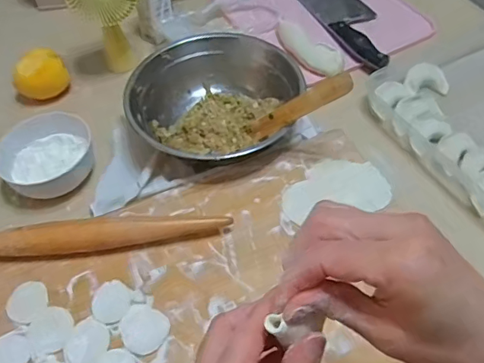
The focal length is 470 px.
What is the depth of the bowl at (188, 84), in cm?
57.4
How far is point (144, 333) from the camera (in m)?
0.426
